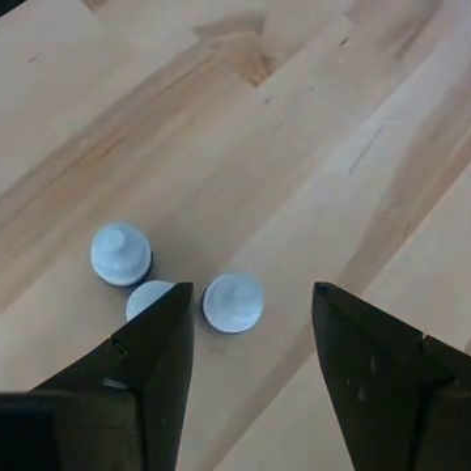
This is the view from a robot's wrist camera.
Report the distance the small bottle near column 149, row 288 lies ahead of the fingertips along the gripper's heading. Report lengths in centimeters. 1.5 cm
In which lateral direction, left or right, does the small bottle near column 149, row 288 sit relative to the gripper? left
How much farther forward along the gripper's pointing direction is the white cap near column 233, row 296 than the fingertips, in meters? 0.010 m
